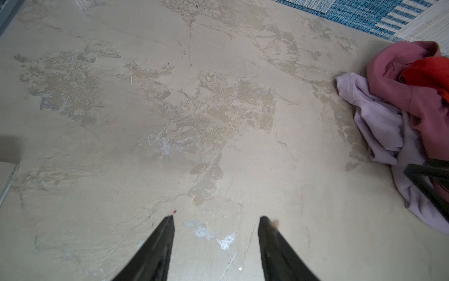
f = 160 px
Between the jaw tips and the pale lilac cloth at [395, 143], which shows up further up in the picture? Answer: The pale lilac cloth at [395, 143]
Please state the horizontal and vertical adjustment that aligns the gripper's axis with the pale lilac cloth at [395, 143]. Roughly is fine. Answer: Right 32 cm, down 5 cm
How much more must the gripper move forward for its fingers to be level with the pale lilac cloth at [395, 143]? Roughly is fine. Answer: ~18 cm
